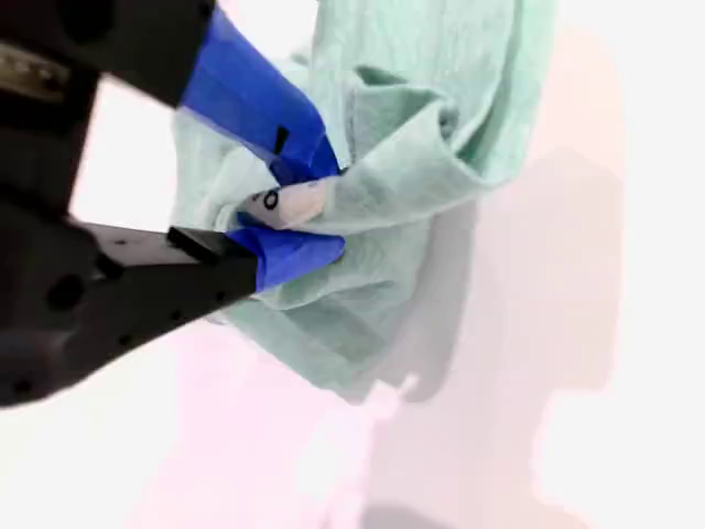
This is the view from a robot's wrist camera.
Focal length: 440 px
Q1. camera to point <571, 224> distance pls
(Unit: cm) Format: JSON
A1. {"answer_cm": 12.5}

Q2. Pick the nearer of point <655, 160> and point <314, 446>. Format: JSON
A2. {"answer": "point <655, 160>"}

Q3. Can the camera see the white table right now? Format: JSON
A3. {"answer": true}

